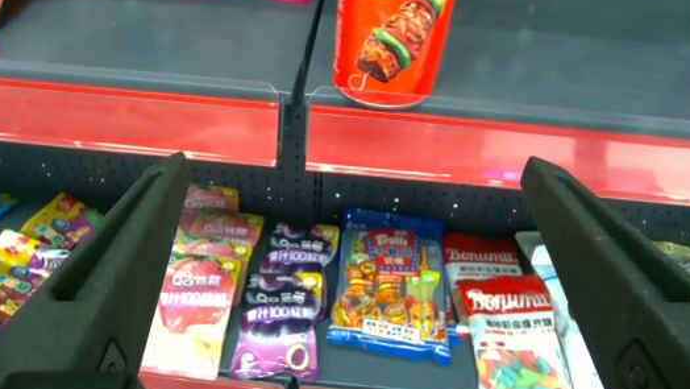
**What's the as-the-crow-flies distance from the point at x=532, y=118 to the red can at x=399, y=17 in centimeters? Round it.**
10 centimetres

**Work out how far the point at x=649, y=42 is from the camera's viewpoint. Use centimeters. Round it.**
37 centimetres

**How much distance separates the camera from the red can at x=399, y=17 in centimeters? Round it.**
22 centimetres

